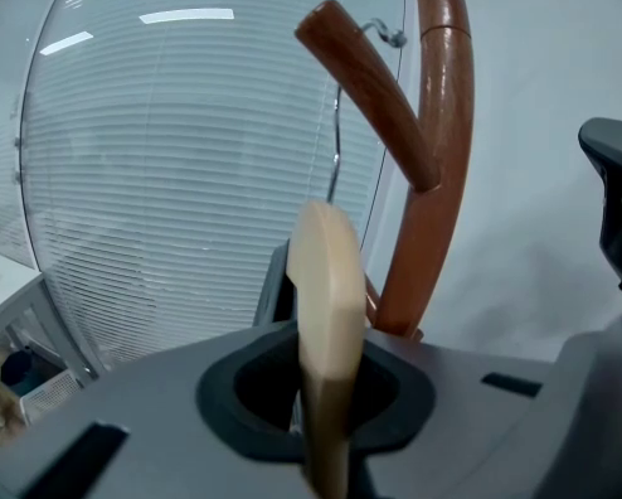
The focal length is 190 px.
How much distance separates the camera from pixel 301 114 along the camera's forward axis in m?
0.346

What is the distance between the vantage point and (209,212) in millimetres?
402

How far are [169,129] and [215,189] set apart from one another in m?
0.164

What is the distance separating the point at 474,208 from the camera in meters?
0.411

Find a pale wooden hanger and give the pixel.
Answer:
(327,287)

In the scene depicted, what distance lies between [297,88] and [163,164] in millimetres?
328

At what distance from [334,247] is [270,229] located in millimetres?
417

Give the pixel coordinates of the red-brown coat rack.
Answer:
[437,146]

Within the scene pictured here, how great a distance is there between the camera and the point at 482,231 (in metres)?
0.394

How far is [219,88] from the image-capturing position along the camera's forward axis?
0.918 ft

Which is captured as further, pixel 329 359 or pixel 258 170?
pixel 258 170

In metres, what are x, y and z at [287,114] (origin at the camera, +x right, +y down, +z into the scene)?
(-0.049, -0.282, 0.338)

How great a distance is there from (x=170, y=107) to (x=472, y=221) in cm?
76.7

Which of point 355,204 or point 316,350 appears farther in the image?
point 355,204

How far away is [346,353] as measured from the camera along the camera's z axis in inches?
2.73

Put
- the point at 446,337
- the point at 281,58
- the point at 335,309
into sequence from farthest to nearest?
the point at 446,337 > the point at 281,58 > the point at 335,309

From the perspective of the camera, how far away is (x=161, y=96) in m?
0.250

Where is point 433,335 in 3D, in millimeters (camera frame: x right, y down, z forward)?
(387, 281, 524)

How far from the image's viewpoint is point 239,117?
0.316 meters
